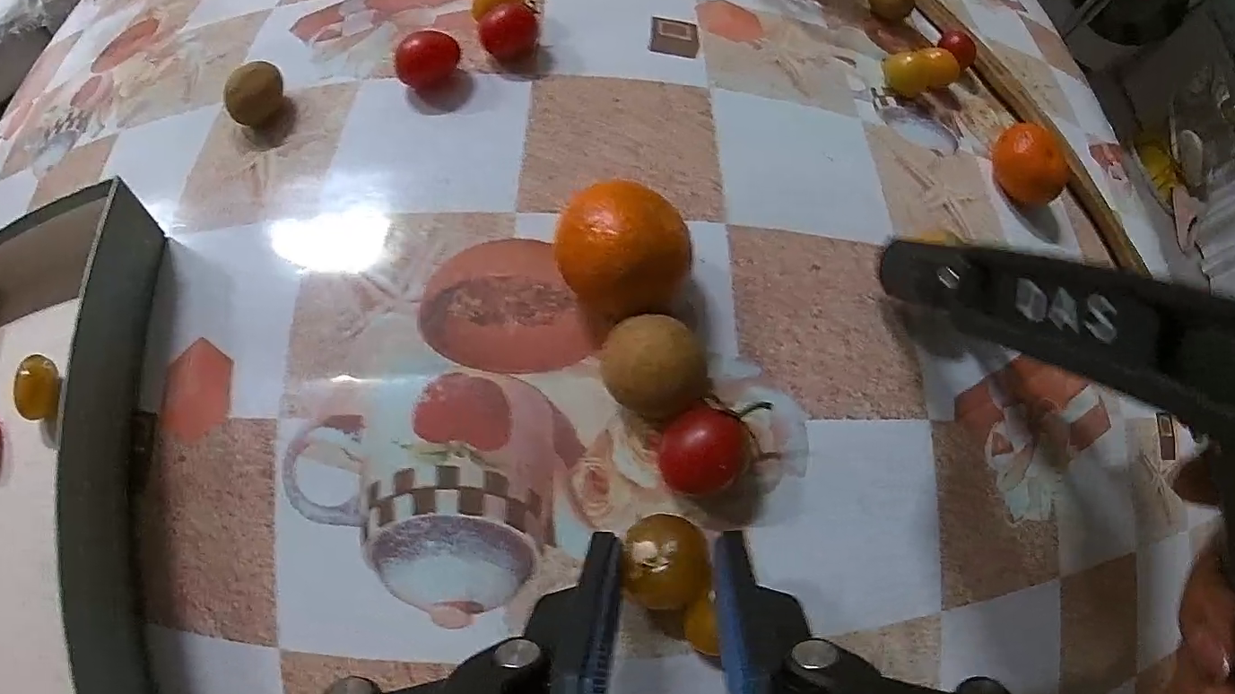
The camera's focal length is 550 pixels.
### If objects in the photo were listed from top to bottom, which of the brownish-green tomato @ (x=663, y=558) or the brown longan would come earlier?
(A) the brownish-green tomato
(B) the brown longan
B

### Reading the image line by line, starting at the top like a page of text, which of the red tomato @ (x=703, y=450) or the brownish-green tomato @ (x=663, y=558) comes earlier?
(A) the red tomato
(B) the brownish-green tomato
A

